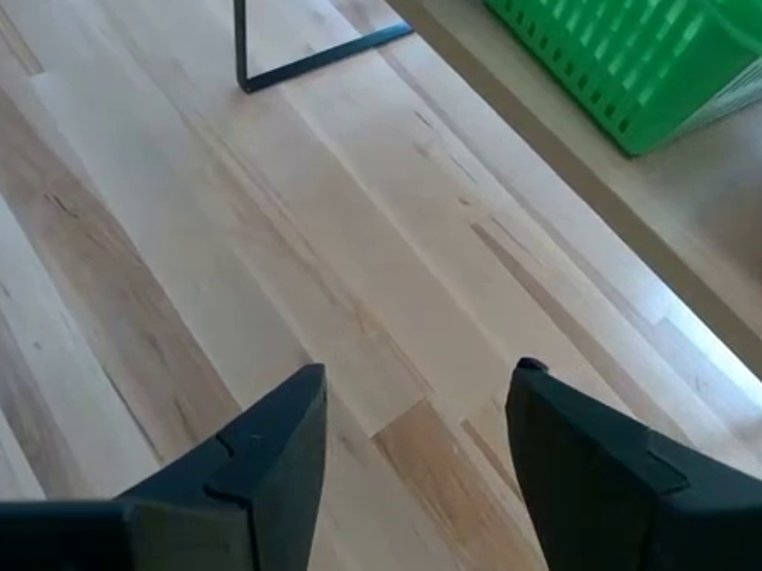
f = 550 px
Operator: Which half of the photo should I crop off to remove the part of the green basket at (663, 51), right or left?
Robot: right
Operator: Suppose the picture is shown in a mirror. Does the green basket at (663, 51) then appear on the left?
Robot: yes
